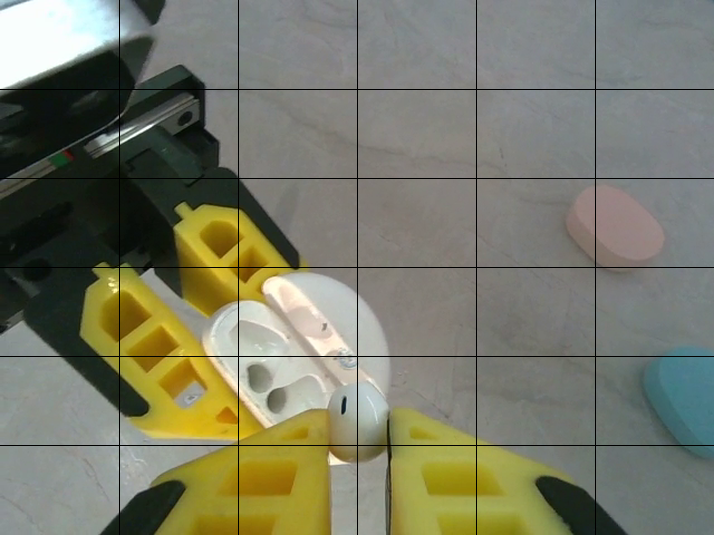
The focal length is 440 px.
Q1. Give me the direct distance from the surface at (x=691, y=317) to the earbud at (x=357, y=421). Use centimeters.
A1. 28.1

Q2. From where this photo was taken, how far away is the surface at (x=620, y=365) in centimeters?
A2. 26.3

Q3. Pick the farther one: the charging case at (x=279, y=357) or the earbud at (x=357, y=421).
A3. charging case

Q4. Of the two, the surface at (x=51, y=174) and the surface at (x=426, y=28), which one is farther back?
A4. surface at (x=426, y=28)

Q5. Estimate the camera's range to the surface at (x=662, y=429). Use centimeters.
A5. 24.6

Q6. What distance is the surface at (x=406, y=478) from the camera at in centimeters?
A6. 6.4

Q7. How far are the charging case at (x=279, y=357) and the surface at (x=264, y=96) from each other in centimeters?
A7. 32.4

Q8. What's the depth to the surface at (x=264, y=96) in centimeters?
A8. 38.4

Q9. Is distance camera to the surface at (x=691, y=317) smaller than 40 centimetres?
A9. Yes.

